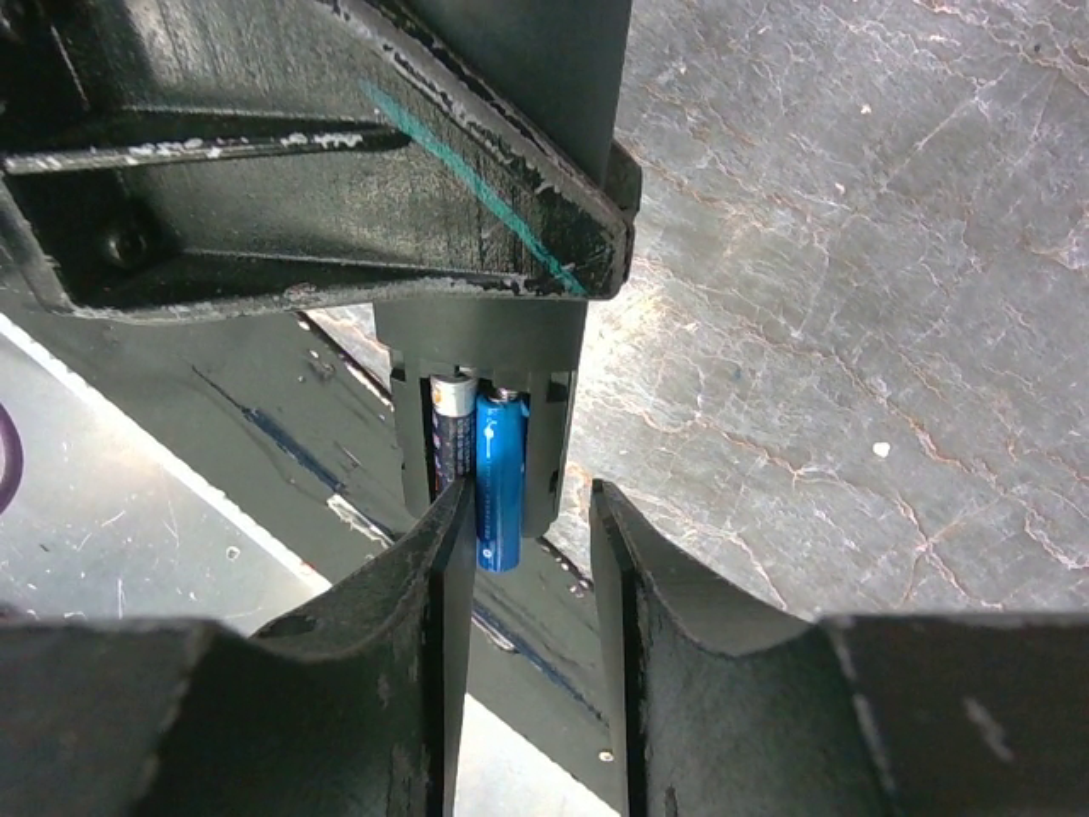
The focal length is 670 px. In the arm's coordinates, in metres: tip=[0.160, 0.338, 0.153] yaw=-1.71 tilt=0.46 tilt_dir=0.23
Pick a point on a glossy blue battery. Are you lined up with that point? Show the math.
Glossy blue battery: pixel (501, 412)
Spot straight below the gripper: (531, 491)
Offset right in the picture ≈ -0.004 m
Offset up in the picture ≈ 0.024 m
Picture right, in the arm's axes = (cos(yaw), sin(yaw)) = (cos(-1.71), sin(-1.71)) = (-0.139, -0.990)
Picture up, in the arm's axes = (-sin(yaw), cos(yaw)) = (0.990, -0.139)
Move = offset right × picture right + offset up × picture up = -0.004 × (-0.139, -0.990) + 0.024 × (0.990, -0.139) = (0.024, 0.001) m
Target = tip + move = (0.160, 0.338) + (0.024, 0.001) = (0.184, 0.339) m
Length of the move = √(0.024² + 0.001²) = 0.024 m
Lined up (within 0.02 m)? 0.024 ≥ 0.02, so no
